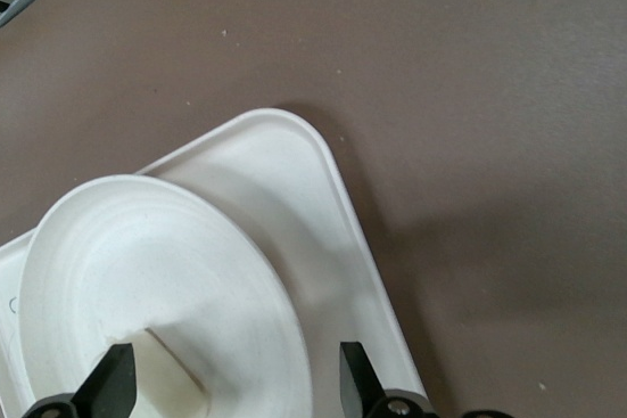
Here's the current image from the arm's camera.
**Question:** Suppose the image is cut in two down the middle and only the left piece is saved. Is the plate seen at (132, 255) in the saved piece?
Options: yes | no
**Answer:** yes

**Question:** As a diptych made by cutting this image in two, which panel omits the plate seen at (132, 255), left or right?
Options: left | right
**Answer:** right

